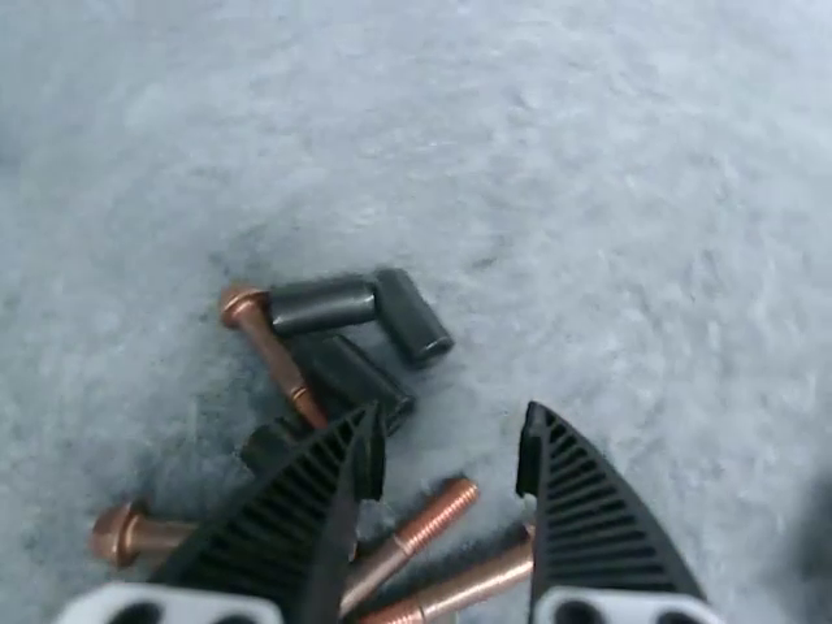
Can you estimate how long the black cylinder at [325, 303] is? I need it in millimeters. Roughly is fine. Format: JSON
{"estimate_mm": 34}
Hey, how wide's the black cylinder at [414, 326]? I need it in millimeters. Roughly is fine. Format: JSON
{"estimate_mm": 17}
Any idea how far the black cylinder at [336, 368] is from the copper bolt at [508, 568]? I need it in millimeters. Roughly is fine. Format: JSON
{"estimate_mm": 79}
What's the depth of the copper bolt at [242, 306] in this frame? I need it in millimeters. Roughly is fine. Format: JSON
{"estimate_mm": 200}
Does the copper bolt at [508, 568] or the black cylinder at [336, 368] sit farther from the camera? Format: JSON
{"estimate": "black cylinder"}
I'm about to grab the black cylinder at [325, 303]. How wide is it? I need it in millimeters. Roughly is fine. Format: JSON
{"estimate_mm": 18}
